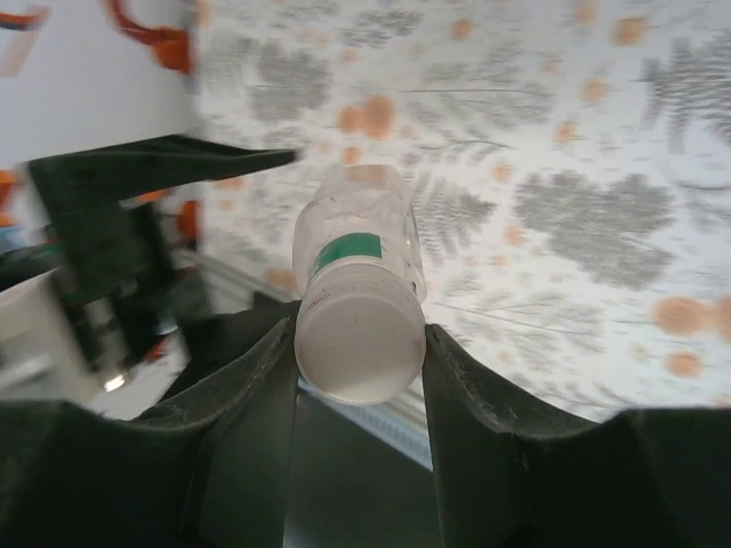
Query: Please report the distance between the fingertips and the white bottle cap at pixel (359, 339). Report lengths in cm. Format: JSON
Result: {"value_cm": 1.6}
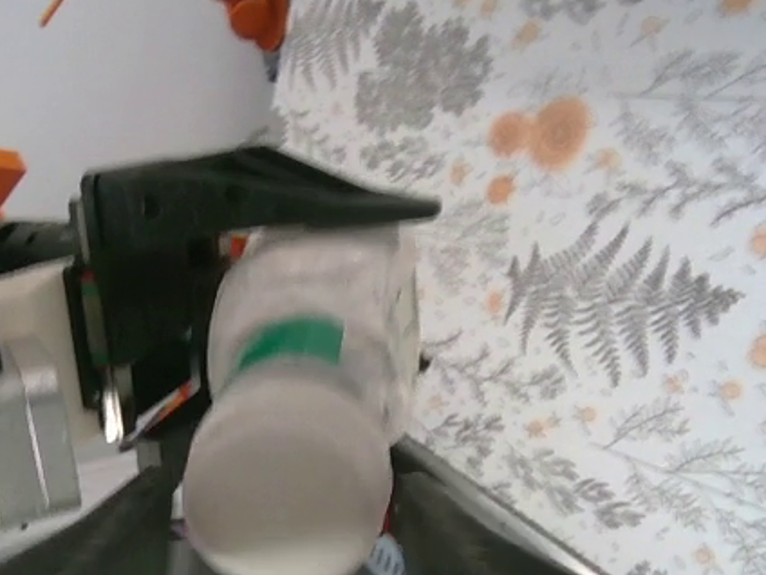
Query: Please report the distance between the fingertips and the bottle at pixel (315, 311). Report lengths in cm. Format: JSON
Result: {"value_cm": 5.3}
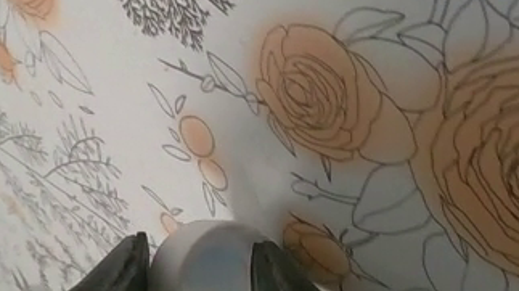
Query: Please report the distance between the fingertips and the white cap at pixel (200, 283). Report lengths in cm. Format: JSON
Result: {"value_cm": 1.5}
